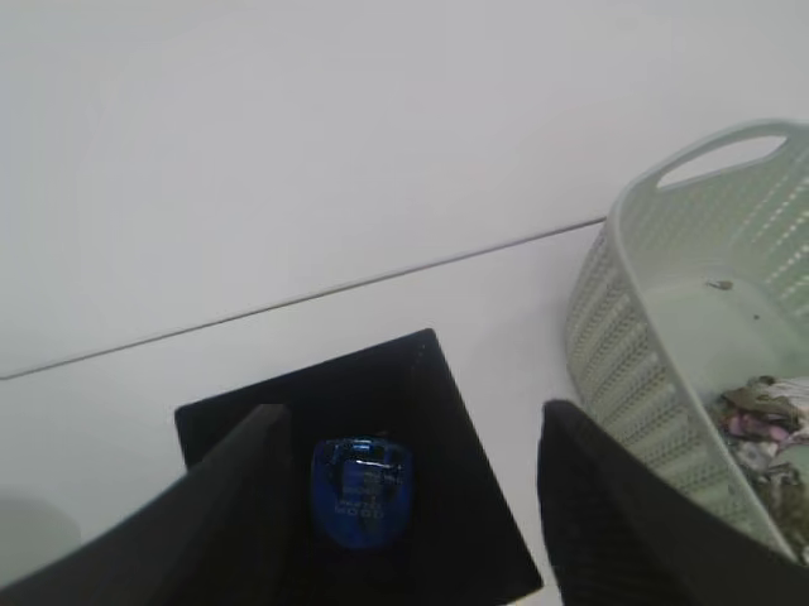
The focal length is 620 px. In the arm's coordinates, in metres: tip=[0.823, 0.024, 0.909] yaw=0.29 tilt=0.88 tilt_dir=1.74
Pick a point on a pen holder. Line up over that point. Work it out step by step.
Pen holder: at (469, 505)
Spot straight below the gripper: (353, 537)
Gap right in the image ≈ 0.022 m
Gap up in the image ≈ -0.003 m
Image right, in the arm's axes = (cos(yaw), sin(yaw)) = (cos(0.29), sin(0.29)) = (0.958, 0.286)
Image up, in the arm's axes = (-sin(yaw), cos(yaw)) = (-0.286, 0.958)
Move = gap right × image right + gap up × image up = 0.022 × (0.958, 0.286) + (-0.003) × (-0.286, 0.958) = (0.022, 0.003) m
Target = tip + move = (0.823, 0.024) + (0.022, 0.003) = (0.845, 0.027) m
Length of the move = √(0.022² + 0.003²) = 0.022 m
Lined up before moving (within 0.02 m)? 0.022 ≥ 0.02, so no
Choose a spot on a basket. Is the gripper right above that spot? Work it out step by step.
Basket: at (656, 328)
Spot straight below the gripper: (353, 537)
Gap right in the image ≈ 0.087 m
Gap up in the image ≈ 0.054 m
Image right, in the arm's axes = (cos(yaw), sin(yaw)) = (cos(0.29), sin(0.29)) = (0.958, 0.286)
Image up, in the arm's axes = (-sin(yaw), cos(yaw)) = (-0.286, 0.958)
Move = gap right × image right + gap up × image up = 0.087 × (0.958, 0.286) + 0.054 × (-0.286, 0.958) = (0.068, 0.077) m
Target = tip + move = (0.823, 0.024) + (0.068, 0.077) = (0.891, 0.101) m
Length of the move = √(0.068² + 0.077²) = 0.103 m
Lined up (within 0.02 m)? 0.103 ≥ 0.02, so no
